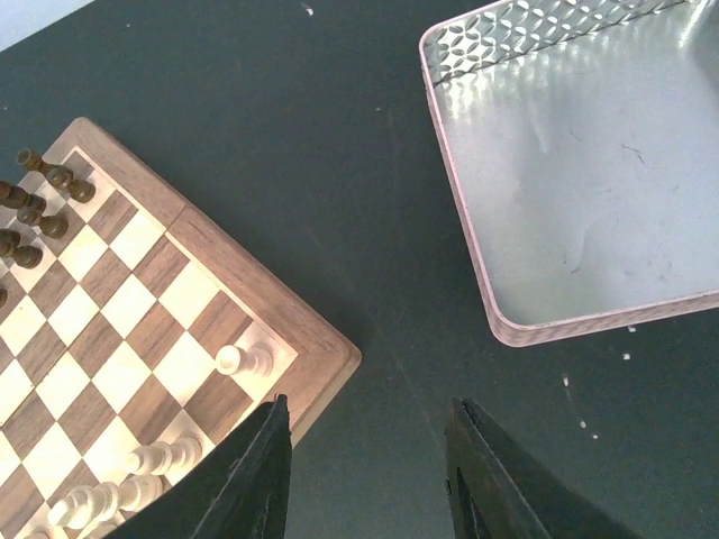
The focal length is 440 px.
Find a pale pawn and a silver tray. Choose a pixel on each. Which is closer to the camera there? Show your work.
Pale pawn: pixel (161, 457), depth ~ 20.3 cm
Silver tray: pixel (575, 107), depth ~ 24.9 cm
Depths: 20.3 < 24.9
Closer to the camera: pale pawn
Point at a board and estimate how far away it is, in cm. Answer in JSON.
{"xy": [116, 328], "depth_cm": 26.3}
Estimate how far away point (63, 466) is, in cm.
24.6
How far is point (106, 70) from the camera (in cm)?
37.7
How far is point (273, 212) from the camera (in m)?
0.287
